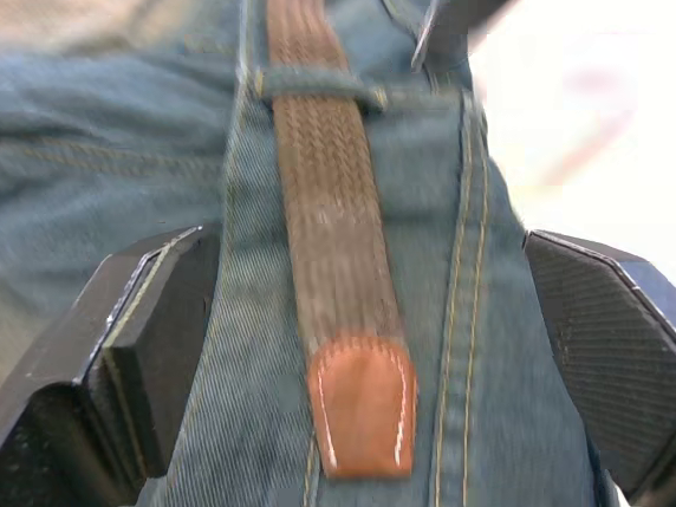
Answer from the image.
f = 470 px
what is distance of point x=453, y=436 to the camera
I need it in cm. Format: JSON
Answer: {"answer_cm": 13.0}
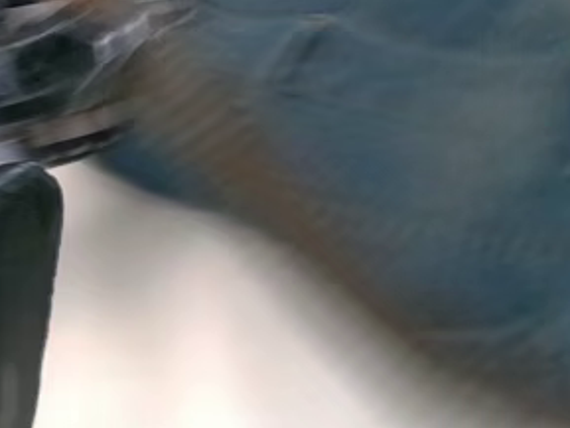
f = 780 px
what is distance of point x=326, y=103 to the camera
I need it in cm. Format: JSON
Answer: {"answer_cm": 33.5}
